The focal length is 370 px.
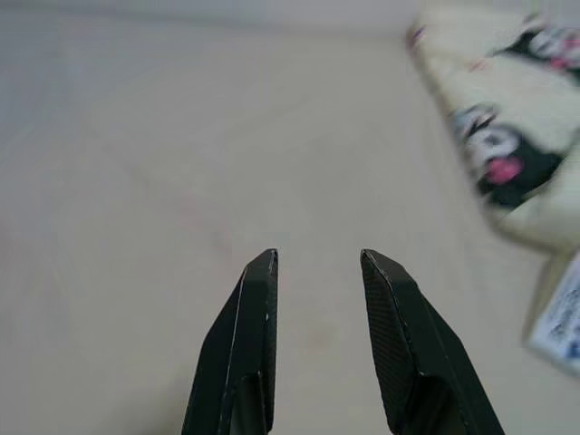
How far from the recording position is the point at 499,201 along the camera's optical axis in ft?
1.716

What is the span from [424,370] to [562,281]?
0.477 meters

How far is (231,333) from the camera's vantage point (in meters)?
0.074

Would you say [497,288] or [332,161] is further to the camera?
[332,161]

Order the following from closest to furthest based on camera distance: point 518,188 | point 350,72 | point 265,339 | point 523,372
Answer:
1. point 265,339
2. point 523,372
3. point 518,188
4. point 350,72

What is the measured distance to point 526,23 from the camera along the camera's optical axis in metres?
0.857

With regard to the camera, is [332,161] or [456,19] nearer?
[332,161]

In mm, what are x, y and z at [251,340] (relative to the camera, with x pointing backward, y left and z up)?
(-71, 7, -25)

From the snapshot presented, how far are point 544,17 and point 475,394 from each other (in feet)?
3.611

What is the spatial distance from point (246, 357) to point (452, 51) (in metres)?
0.908

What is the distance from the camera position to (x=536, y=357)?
40.1cm

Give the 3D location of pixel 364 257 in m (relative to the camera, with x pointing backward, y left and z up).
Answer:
(-0.110, -0.022, -0.014)

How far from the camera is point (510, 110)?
0.641 metres

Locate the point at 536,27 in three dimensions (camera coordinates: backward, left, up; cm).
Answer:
(-85.1, -56.9, 42.6)

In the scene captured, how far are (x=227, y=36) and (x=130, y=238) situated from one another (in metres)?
0.600

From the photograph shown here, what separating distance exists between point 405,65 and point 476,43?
0.532ft

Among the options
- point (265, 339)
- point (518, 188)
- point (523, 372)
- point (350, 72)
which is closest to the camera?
point (265, 339)

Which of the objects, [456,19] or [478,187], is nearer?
[478,187]

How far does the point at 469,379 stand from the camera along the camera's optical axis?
0.214 feet

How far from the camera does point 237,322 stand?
7.7cm

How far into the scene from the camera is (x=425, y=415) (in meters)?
0.069

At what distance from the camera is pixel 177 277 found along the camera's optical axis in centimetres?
42.9

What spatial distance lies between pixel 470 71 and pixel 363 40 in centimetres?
27.5
